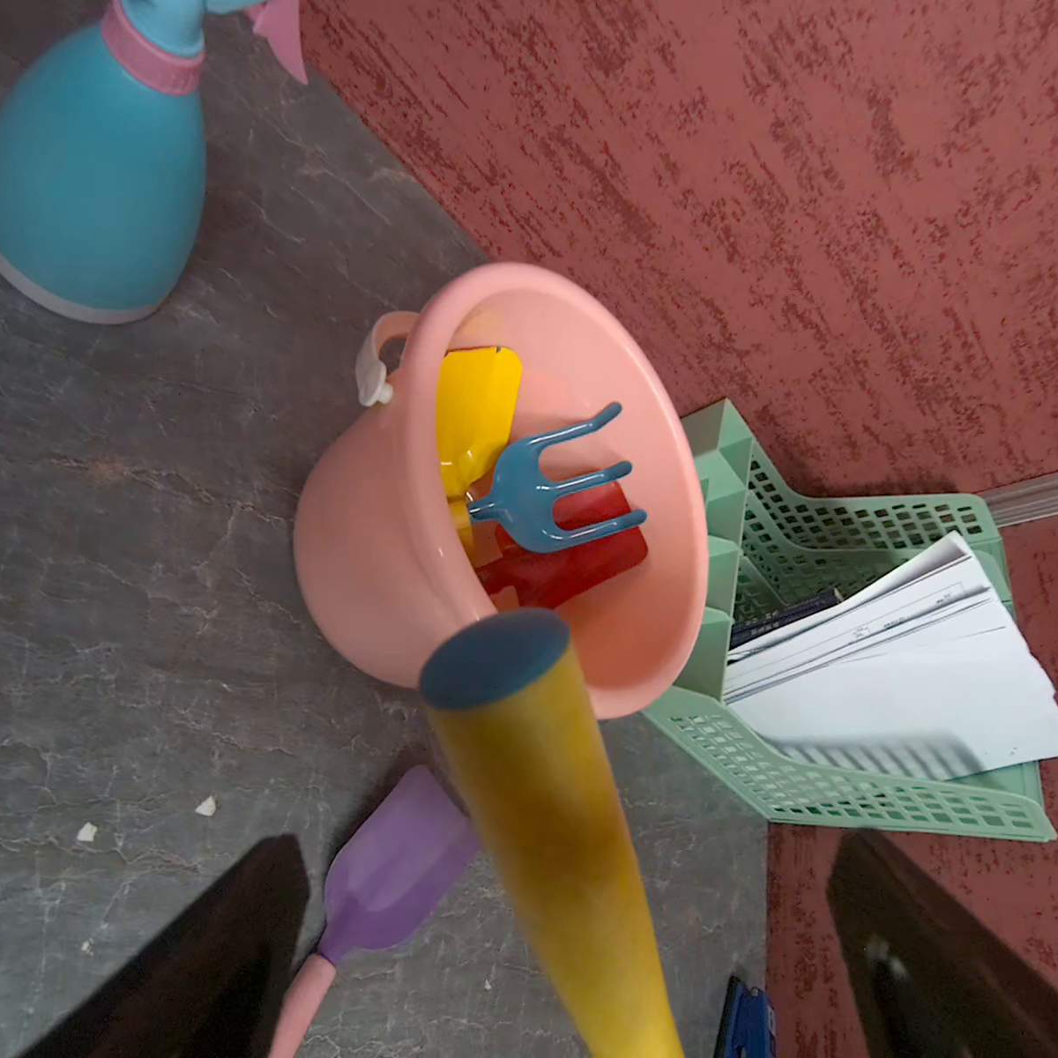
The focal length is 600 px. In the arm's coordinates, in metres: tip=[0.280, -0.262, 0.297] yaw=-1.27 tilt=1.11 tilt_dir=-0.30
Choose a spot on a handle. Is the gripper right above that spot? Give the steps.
Handle: at (319, 972)
Going straight down, the gripper lands at: (568, 861)
Gap right in the picture ≈ 0.108 m, after correcting for the viewing angle (in raw pixels, the point is left of the landing spot)
Gap up in the picture ≈ -0.080 m
Picture right, in the arm's axes = (cos(yaw), sin(yaw)) = (cos(-1.27), sin(-1.27)) = (0.296, -0.955)
Picture up, in the arm's axes = (-sin(yaw), cos(yaw)) = (0.955, 0.296)
Move = gap right × picture right + gap up × picture up = 0.108 × (0.296, -0.955) + (-0.080) × (0.955, 0.296) = (-0.044, -0.127) m
Target = tip + move = (0.280, -0.262) + (-0.044, -0.127) = (0.236, -0.389) m
Distance to move = √((-0.044)² + (-0.127)²) = 0.134 m
Lined up (within 0.02 m)? 0.134 ≥ 0.02, so no
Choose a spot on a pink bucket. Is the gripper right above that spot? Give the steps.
Pink bucket: at (390, 585)
Going straight down, the gripper lands at: (568, 861)
Gap right in the picture ≈ 0.064 m, after correcting for the viewing angle (in raw pixels, the point is left of the landing spot)
Gap up in the picture ≈ 0.086 m
Picture right, in the arm's axes = (cos(yaw), sin(yaw)) = (cos(-1.27), sin(-1.27)) = (0.296, -0.955)
Picture up, in the arm's axes = (-sin(yaw), cos(yaw)) = (0.955, 0.296)
Move = gap right × picture right + gap up × picture up = 0.064 × (0.296, -0.955) + 0.086 × (0.955, 0.296) = (0.101, -0.036) m
Target = tip + move = (0.280, -0.262) + (0.101, -0.036) = (0.381, -0.298) m
Distance to move = √(0.101² + (-0.036)²) = 0.107 m
Lined up (within 0.02 m)? 0.107 ≥ 0.02, so no
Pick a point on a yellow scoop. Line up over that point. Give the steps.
Yellow scoop: at (478, 372)
Going straight down, the gripper lands at: (568, 861)
Gap right in the picture ≈ 0.107 m, after correcting for the viewing angle (in raw pixels, the point is left of the landing spot)
Gap up in the picture ≈ 0.215 m
Picture right, in the arm's axes = (cos(yaw), sin(yaw)) = (cos(-1.27), sin(-1.27)) = (0.296, -0.955)
Picture up, in the arm's axes = (-sin(yaw), cos(yaw)) = (0.955, 0.296)
Move = gap right × picture right + gap up × picture up = 0.107 × (0.296, -0.955) + 0.215 × (0.955, 0.296) = (0.237, -0.039) m
Target = tip + move = (0.280, -0.262) + (0.237, -0.039) = (0.517, -0.301) m
Distance to move = √(0.237² + (-0.039)²) = 0.240 m
Already lined up (within 0.02 m)? 0.240 ≥ 0.02, so no
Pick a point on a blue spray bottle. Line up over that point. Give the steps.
Blue spray bottle: at (90, 174)
Going straight down, the gripper lands at: (568, 861)
Gap right in the picture ≈ -0.075 m
Gap up in the picture ≈ 0.227 m
Picture right, in the arm's axes = (cos(yaw), sin(yaw)) = (cos(-1.27), sin(-1.27)) = (0.296, -0.955)
Picture up, in the arm's axes = (-sin(yaw), cos(yaw)) = (0.955, 0.296)
Move = gap right × picture right + gap up × picture up = -0.075 × (0.296, -0.955) + 0.227 × (0.955, 0.296) = (0.195, 0.139) m
Target = tip + move = (0.280, -0.262) + (0.195, 0.139) = (0.475, -0.123) m
Distance to move = √(0.195² + 0.139²) = 0.239 m
Already lined up (within 0.02 m)? 0.239 ≥ 0.02, so no
